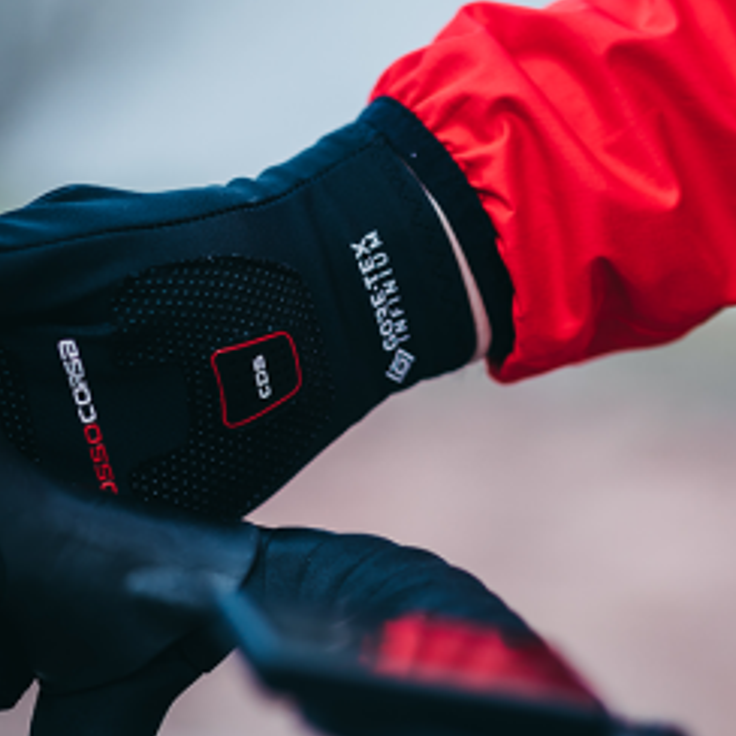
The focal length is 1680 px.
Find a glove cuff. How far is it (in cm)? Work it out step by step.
Pixel: (453, 212)
Opposite edges: (387, 98), (514, 348)
Size in pixels = √((514 - 387)² + (348 - 98)²) = 280 px
Actual size ≈ 7.1 cm
Distance = focal length × actual size / size in pixels = 1680 × 7.1 / 280 = 42.6 cm
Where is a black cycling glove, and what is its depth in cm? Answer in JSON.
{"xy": [116, 360], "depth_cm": 39.9}
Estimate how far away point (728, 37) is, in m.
0.41
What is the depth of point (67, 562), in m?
0.38
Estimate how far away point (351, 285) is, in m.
0.42
